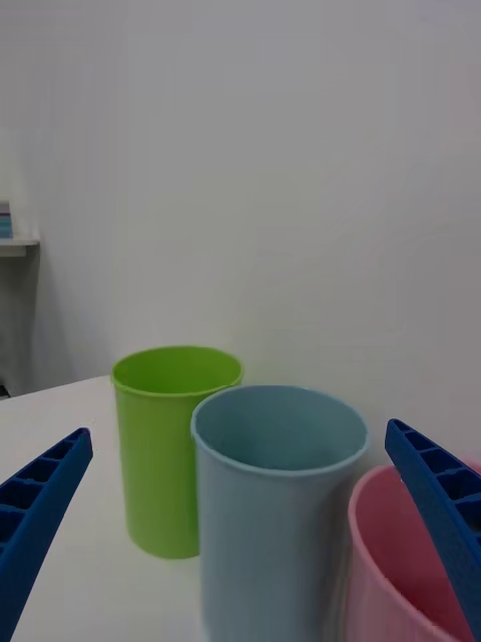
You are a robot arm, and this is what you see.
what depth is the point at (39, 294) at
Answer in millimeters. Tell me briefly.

Measured from the camera, the point at (39, 294) is 1457mm away.

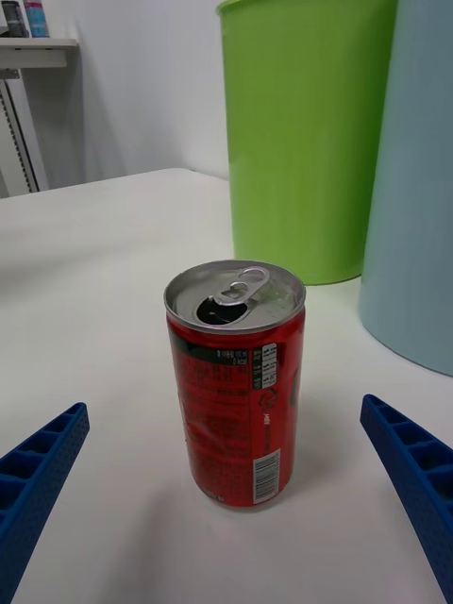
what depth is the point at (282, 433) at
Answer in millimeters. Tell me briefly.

Measured from the camera, the point at (282, 433) is 149mm away.

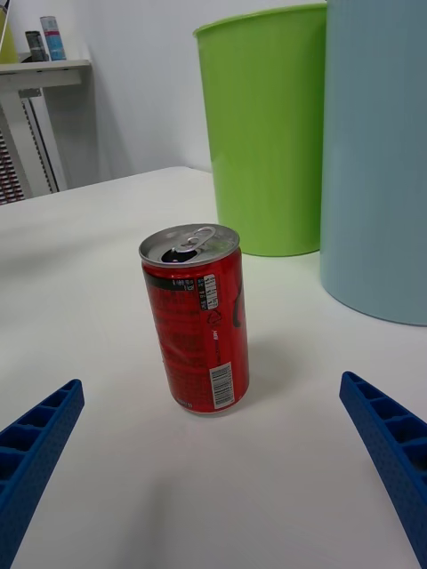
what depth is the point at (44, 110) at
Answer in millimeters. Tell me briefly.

Measured from the camera, the point at (44, 110) is 2140mm away.

